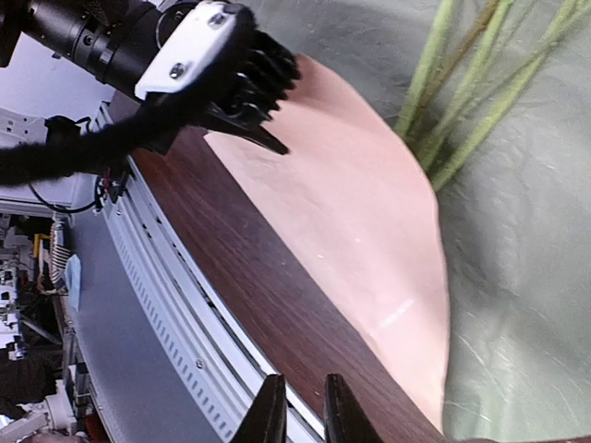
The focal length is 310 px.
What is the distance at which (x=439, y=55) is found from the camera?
0.570ft

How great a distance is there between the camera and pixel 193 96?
9.2 centimetres

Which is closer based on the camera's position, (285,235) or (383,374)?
(383,374)

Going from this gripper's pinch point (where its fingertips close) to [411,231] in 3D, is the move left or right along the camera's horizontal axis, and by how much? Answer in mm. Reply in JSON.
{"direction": "right", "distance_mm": 60}

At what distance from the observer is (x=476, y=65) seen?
159 millimetres

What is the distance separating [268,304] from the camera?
24.7 centimetres

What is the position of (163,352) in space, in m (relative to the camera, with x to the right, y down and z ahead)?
(-0.166, 0.161, 0.334)

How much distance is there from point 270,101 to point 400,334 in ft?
0.48

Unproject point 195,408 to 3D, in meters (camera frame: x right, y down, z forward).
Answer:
(-0.118, 0.212, 0.294)

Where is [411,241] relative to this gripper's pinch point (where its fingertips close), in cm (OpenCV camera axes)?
(6.0, -4.3, 7.4)

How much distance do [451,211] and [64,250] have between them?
775 millimetres

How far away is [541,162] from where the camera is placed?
137 millimetres

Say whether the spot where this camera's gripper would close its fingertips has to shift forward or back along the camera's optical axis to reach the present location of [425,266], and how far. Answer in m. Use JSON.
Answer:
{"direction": "forward", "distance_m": 0.068}

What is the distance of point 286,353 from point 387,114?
7.54 inches

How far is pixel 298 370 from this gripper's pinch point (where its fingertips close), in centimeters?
14.6

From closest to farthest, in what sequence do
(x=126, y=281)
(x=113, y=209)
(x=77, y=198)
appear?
1. (x=126, y=281)
2. (x=113, y=209)
3. (x=77, y=198)

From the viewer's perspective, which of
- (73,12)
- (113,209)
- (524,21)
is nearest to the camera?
(73,12)

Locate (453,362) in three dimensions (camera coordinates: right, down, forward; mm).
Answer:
(91, 85, 158)

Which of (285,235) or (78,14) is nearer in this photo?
(78,14)

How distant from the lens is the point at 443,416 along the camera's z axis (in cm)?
15.5

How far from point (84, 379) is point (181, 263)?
0.54 metres

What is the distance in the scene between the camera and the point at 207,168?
12.14 inches

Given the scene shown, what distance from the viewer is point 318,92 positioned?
0.14 m

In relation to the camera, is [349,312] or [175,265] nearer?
[349,312]

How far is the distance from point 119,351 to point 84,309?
8.52 inches

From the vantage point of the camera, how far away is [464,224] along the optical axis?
0.16 m

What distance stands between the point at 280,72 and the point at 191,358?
30.2cm
